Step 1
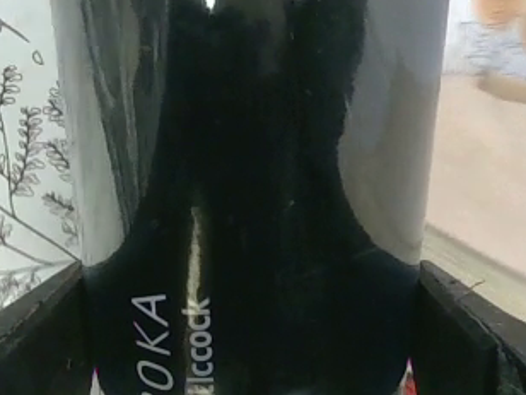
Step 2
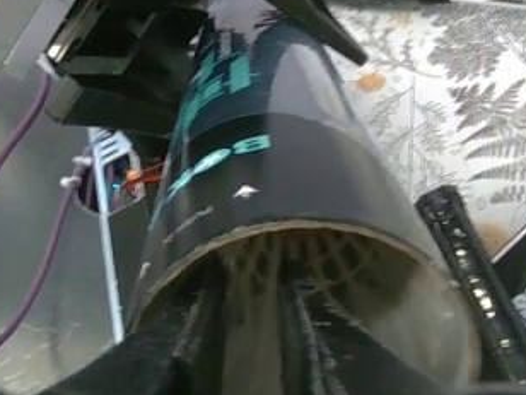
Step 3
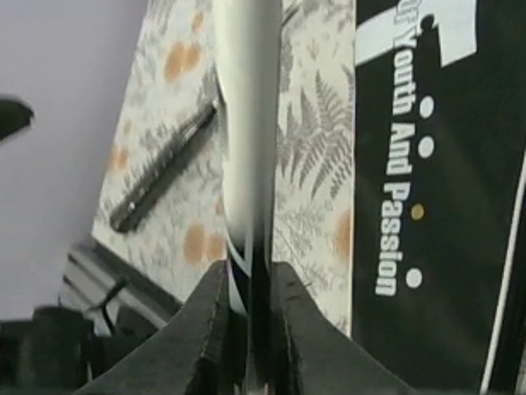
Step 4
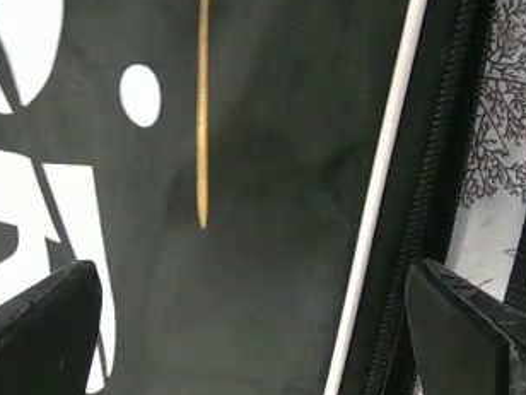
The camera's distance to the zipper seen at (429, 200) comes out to 15.5 cm.
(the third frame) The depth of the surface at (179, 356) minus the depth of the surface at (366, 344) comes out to -31.2 cm.
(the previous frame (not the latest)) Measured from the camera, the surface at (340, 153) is 47.8 cm away.
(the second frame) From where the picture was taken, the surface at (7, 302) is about 56.9 cm away.
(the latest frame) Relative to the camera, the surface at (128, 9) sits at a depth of 16.6 cm.
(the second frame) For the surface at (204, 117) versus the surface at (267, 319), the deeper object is the surface at (204, 117).
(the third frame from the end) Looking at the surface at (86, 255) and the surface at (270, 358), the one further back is the surface at (86, 255).
